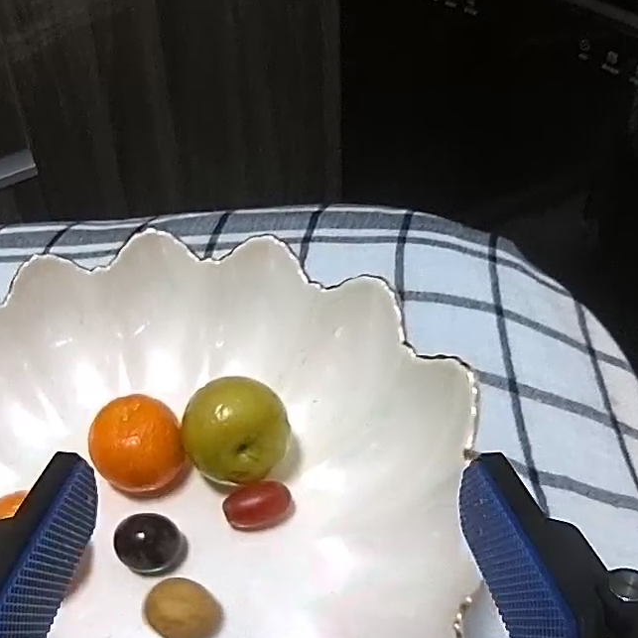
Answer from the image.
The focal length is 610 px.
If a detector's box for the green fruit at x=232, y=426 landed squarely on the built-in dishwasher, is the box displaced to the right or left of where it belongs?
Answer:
right
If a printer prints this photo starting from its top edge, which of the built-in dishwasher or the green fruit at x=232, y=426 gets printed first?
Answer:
the built-in dishwasher
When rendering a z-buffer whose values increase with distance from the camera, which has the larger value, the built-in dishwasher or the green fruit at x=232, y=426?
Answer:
the built-in dishwasher
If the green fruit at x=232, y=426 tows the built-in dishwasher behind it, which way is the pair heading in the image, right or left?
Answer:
left
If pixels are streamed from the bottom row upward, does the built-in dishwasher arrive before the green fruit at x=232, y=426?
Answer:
no
